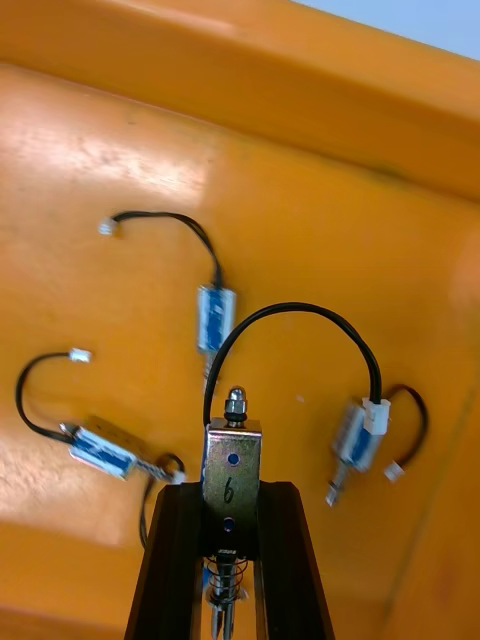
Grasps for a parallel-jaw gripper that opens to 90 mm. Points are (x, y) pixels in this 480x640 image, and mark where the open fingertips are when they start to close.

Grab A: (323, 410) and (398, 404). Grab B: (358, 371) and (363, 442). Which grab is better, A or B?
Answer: A

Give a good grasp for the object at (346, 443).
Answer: [[319, 409], [402, 403]]

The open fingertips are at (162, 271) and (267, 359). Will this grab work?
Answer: Yes

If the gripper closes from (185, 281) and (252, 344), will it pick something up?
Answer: Yes

